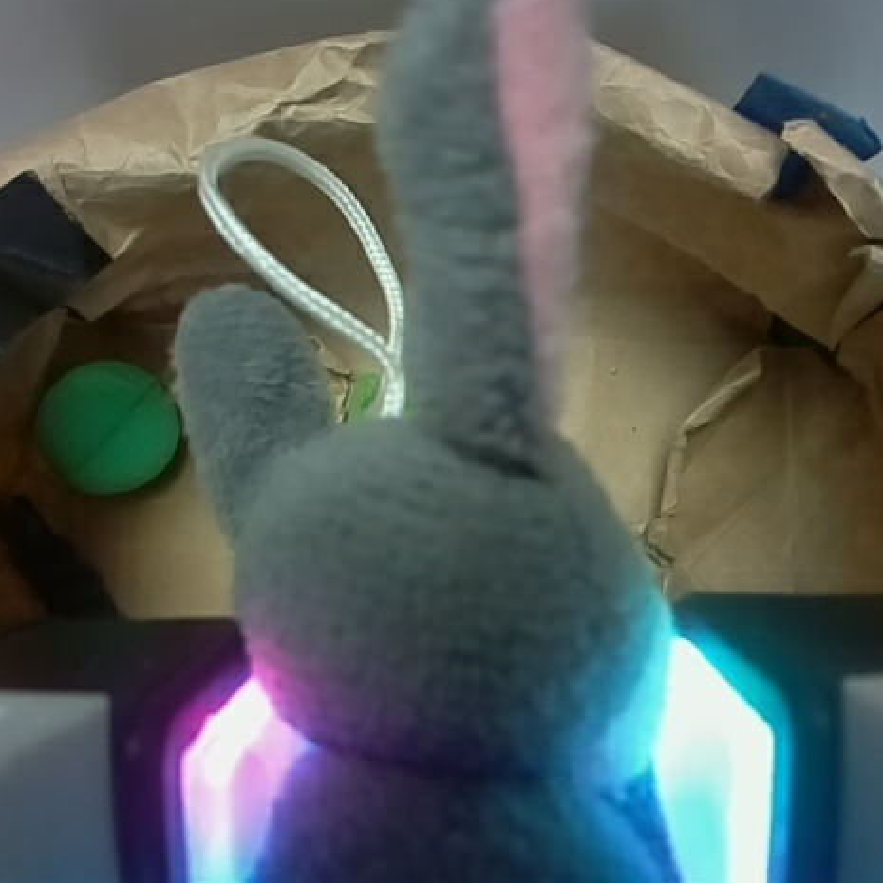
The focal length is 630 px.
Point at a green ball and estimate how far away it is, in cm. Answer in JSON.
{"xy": [105, 430], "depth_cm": 17.6}
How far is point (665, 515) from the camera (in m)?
0.20
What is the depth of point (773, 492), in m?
0.21
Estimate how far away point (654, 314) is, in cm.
21.4
